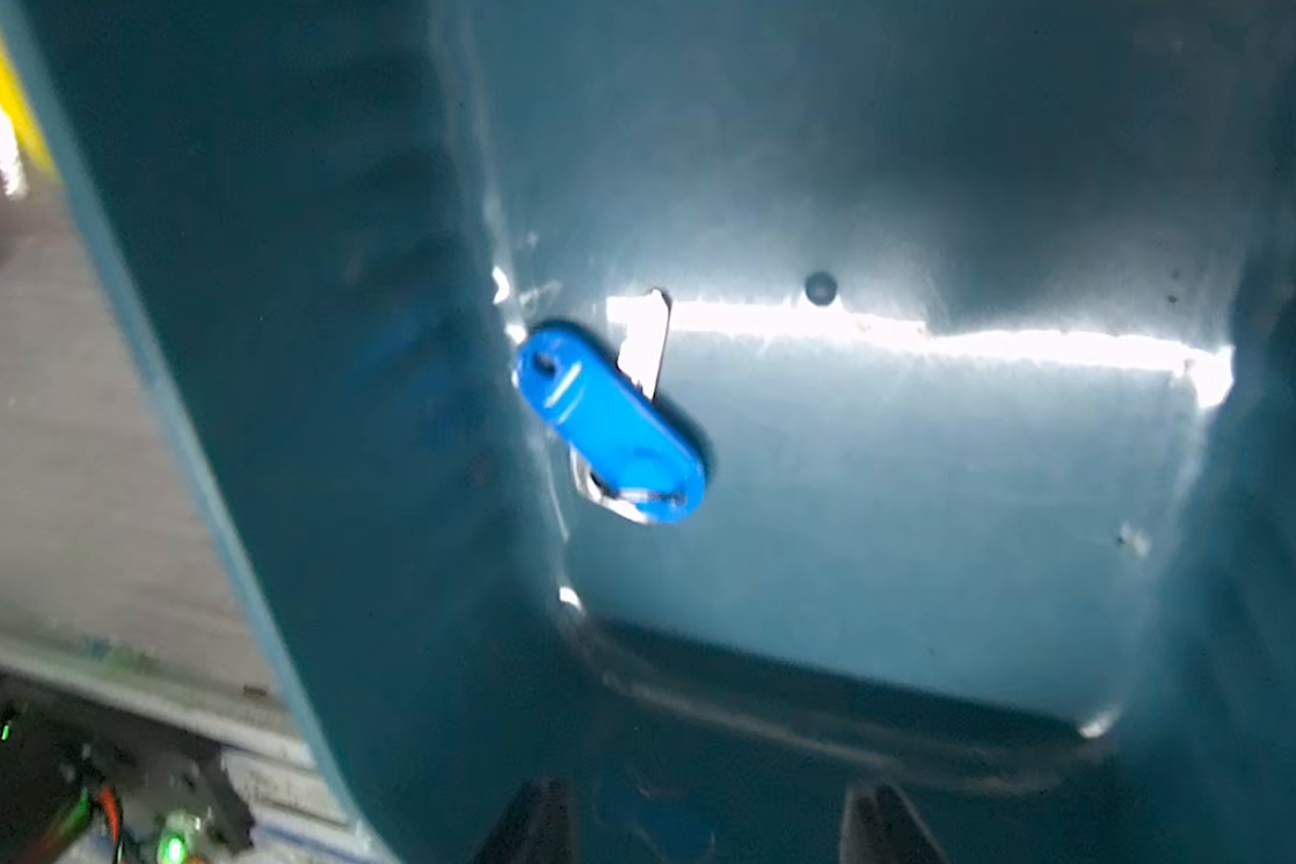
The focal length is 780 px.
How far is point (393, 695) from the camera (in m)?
0.15
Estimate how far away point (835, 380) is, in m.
0.15
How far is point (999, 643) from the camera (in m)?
0.17
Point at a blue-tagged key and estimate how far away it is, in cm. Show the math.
Location: (642, 458)
Opposite edges: (524, 342), (693, 511)
Size in the image = √((693 - 524)² + (511 - 342)²) = 239 px
Physical size ≈ 4.9 cm
Depth = focal length × physical size / size in the image = 780 × 4.9 / 239 = 16.0 cm
